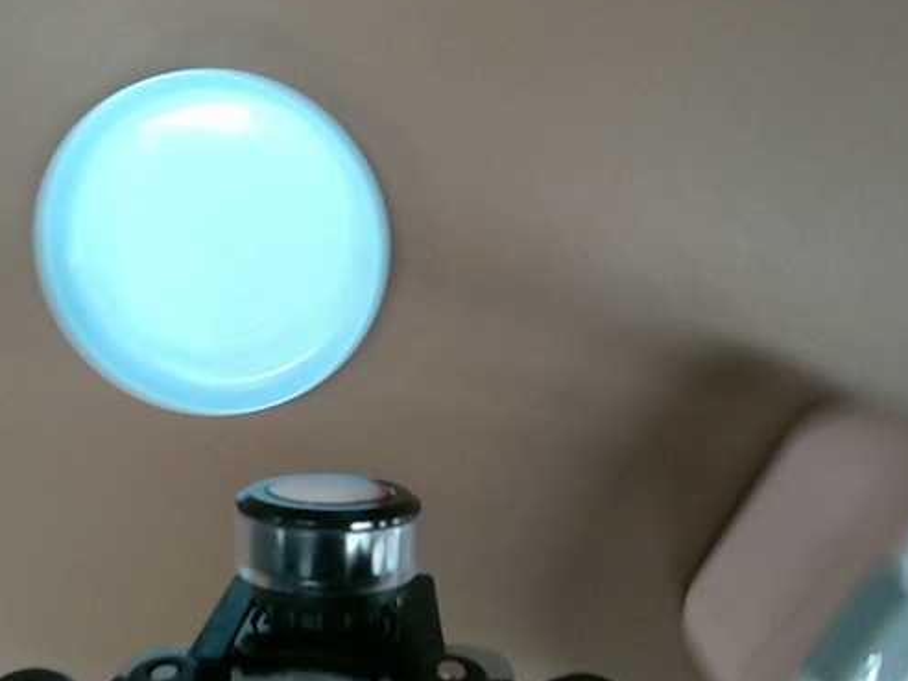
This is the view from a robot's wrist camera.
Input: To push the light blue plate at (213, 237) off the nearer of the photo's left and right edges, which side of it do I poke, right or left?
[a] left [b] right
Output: [b] right
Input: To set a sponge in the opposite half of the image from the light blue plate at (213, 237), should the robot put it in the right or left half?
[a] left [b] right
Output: [b] right
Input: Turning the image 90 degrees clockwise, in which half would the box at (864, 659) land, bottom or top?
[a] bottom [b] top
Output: [a] bottom
